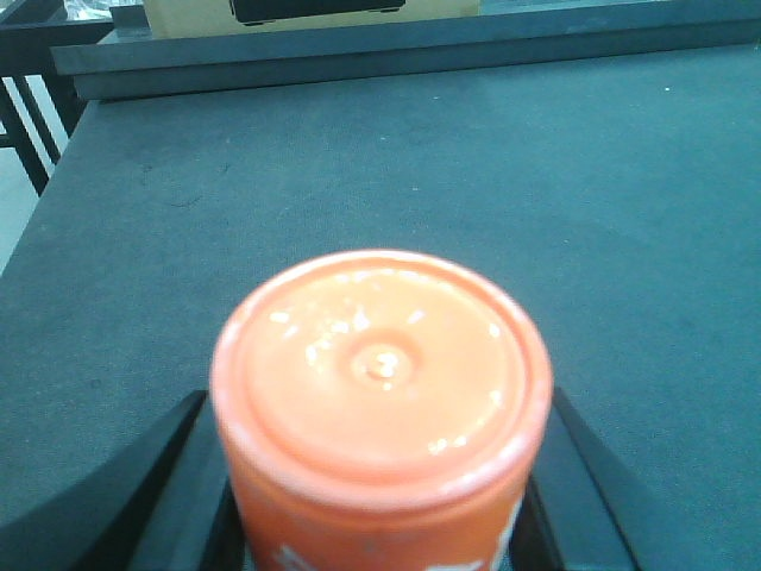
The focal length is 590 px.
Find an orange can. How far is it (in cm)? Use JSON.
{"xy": [382, 380], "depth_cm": 8.6}
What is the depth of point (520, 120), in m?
0.76
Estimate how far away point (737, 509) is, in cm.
37.9
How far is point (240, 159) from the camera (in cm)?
71.1
